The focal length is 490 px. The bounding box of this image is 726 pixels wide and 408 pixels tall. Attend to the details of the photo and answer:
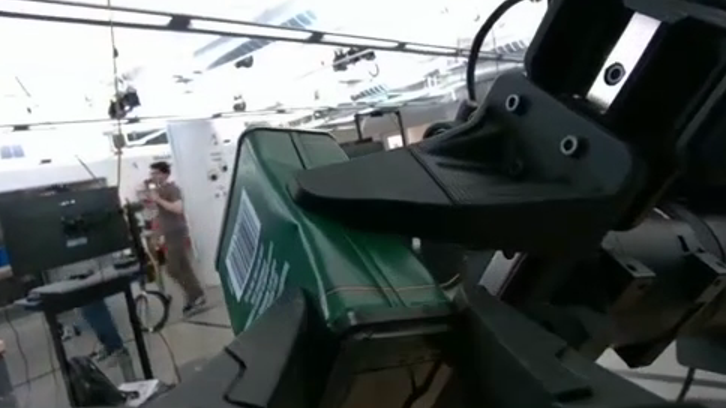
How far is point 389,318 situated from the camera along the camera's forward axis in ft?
0.300

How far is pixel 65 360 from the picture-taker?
2.954m

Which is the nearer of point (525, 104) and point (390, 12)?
point (525, 104)

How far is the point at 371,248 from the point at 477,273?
0.080m

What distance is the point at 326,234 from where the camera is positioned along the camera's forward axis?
0.358 ft

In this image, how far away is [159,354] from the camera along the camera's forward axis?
3574mm

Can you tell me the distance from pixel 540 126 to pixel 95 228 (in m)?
3.552

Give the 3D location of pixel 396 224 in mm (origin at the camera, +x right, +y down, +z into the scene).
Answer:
(8, 5, 116)

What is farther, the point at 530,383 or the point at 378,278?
the point at 378,278

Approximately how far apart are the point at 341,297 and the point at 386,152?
2.04 inches

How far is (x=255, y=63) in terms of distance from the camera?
526.8 centimetres

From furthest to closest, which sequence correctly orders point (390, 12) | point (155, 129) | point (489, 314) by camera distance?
point (155, 129) → point (390, 12) → point (489, 314)

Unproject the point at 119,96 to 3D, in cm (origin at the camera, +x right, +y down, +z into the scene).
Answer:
(-246.2, -108.3, 476.8)

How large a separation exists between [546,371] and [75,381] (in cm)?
348.7

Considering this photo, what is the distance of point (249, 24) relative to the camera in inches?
153.51

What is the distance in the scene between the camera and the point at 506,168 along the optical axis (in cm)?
14.5

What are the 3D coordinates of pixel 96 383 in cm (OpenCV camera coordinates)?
(-163.4, 109.9, 282.1)

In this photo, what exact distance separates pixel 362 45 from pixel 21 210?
3.322 m

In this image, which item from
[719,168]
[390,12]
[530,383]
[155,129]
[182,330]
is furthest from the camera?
[155,129]

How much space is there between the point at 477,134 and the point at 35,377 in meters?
3.904

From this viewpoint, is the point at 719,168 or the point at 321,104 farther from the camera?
the point at 321,104

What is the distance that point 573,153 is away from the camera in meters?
0.128

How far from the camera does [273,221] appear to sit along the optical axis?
0.394 feet
